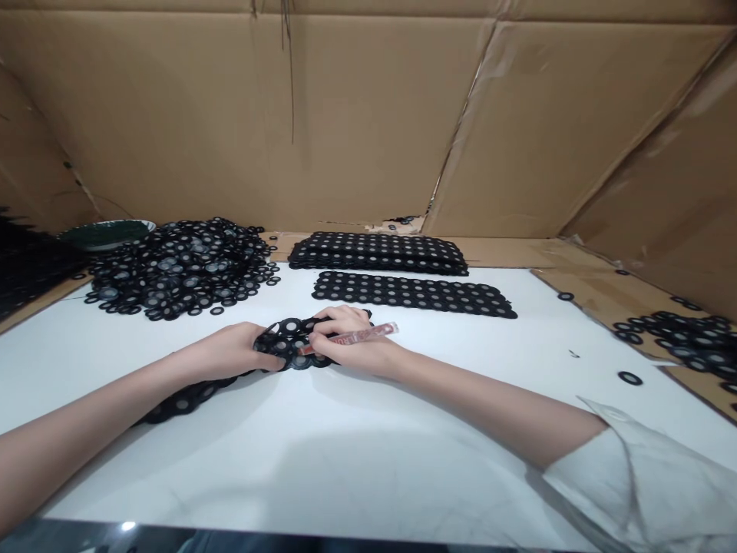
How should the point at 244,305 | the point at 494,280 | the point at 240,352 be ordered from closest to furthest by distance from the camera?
the point at 240,352, the point at 244,305, the point at 494,280

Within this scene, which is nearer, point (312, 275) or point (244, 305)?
point (244, 305)

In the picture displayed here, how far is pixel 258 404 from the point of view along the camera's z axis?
21.7cm

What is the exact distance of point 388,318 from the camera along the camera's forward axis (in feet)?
1.17

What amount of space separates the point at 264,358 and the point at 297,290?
0.19 meters

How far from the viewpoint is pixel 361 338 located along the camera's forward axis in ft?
0.77

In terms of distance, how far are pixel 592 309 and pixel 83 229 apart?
0.97 m

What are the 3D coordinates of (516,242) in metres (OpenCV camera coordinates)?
(0.350, -0.108, 0.658)

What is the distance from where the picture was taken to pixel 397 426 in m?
0.22

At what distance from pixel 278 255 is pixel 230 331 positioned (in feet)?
0.97

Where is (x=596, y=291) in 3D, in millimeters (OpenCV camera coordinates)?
(375, 34, 477)

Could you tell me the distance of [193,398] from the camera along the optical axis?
0.20 m

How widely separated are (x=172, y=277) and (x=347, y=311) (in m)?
0.27

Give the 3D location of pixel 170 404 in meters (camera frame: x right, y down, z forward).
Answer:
(-0.179, 0.155, 0.193)

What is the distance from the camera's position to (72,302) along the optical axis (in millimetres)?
299

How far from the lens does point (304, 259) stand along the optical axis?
44.8 cm

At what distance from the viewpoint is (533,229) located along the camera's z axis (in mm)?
662

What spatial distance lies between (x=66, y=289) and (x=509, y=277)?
76.1 centimetres

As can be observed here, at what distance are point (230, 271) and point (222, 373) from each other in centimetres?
24.9

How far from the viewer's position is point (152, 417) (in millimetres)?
188

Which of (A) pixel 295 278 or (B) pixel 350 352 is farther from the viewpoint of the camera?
(A) pixel 295 278

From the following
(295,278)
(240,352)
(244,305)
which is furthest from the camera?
(295,278)
